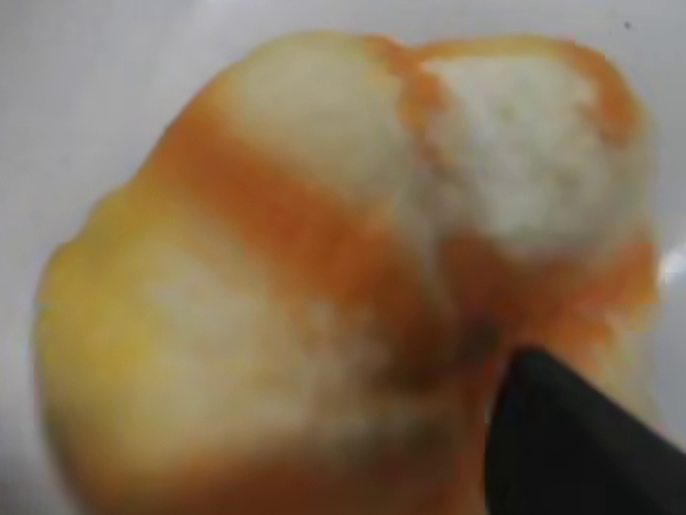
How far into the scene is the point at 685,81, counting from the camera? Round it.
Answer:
Around 0.17m
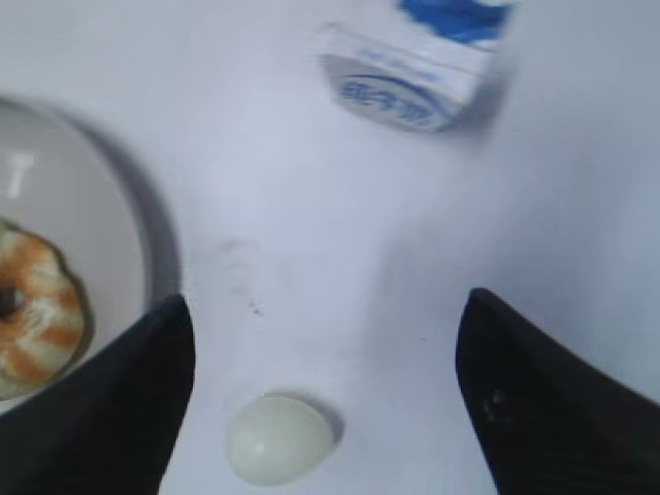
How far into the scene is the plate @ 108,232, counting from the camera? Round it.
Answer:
Around 0.31m
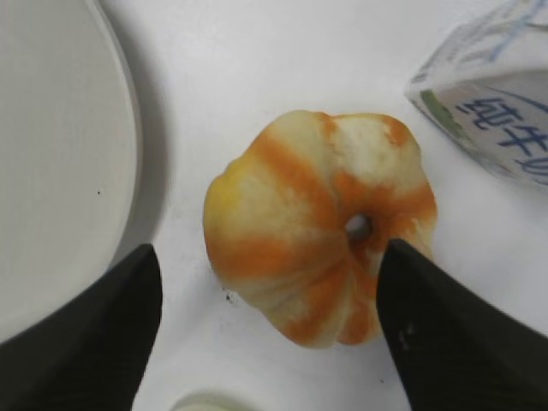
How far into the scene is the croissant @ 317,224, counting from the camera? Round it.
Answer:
Around 0.15m
